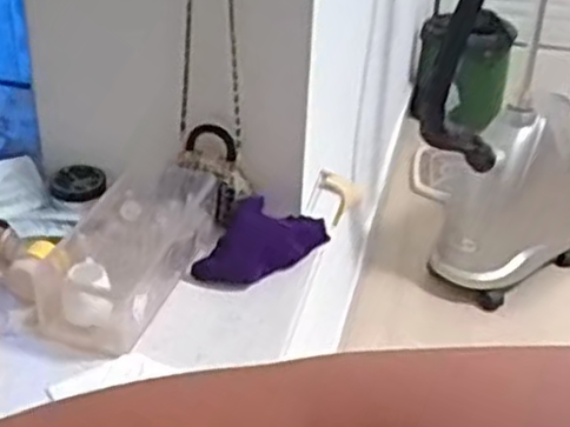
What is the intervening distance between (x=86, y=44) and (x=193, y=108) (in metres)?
0.164

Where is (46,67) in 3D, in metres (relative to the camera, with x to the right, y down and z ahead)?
(-0.289, -0.177, 1.033)

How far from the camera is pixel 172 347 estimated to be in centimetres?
80.0

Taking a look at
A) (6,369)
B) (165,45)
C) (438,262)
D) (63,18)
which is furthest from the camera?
(438,262)

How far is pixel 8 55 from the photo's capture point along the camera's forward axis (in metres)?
1.218

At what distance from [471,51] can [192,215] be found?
6.335ft

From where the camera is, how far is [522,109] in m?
1.773

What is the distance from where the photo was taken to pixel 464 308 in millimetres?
1803

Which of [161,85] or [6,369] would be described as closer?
[6,369]

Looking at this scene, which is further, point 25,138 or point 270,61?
point 25,138

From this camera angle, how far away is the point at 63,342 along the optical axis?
0.785 metres

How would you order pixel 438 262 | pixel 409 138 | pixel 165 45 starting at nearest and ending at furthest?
pixel 165 45 → pixel 438 262 → pixel 409 138

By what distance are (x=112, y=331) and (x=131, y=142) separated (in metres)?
0.255

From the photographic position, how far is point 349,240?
5.610 feet

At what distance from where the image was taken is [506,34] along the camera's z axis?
280.5 cm

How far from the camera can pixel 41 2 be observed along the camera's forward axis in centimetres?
101.4

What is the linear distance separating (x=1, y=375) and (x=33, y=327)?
6.8 centimetres

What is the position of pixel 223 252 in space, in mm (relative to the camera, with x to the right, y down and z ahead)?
(-64, 40, 895)

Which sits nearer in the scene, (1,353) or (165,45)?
(1,353)

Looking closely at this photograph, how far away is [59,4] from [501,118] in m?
0.999

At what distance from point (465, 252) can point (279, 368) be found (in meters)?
1.548

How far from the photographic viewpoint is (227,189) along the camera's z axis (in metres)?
0.953

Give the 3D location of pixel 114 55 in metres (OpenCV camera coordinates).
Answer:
(-0.190, -0.177, 0.961)
